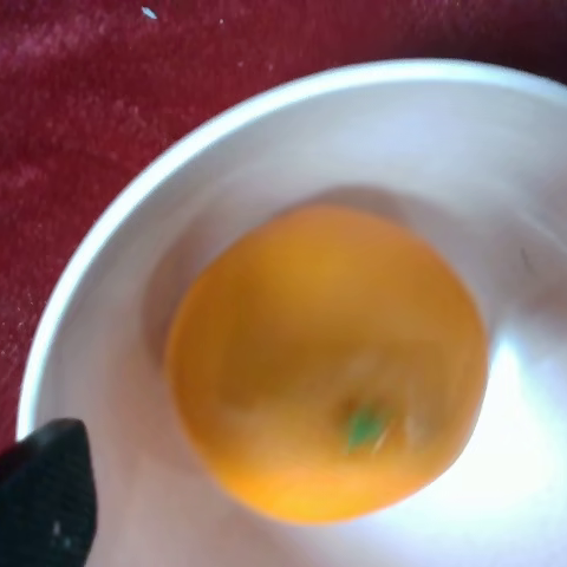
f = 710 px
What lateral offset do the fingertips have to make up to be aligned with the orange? 9mm left
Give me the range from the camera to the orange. 158mm
